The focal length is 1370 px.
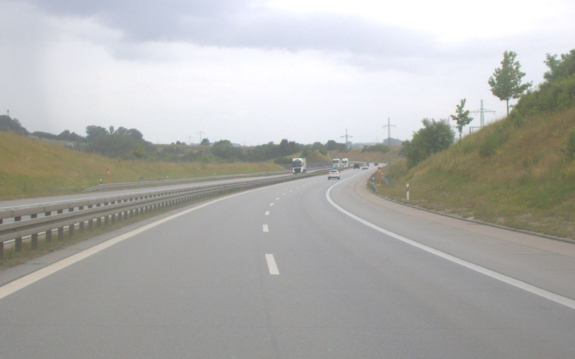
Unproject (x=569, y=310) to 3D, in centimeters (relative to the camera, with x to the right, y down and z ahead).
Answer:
(338, 156, 1649)

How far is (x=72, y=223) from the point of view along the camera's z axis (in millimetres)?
31190

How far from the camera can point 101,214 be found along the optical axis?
119ft

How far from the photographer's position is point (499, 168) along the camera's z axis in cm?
7854

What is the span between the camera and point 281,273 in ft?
71.7

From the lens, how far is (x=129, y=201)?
43701 mm

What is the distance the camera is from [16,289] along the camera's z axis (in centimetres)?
1824

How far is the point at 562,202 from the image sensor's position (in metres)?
48.1

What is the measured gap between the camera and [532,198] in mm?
53975

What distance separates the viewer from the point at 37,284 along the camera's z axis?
18932 millimetres
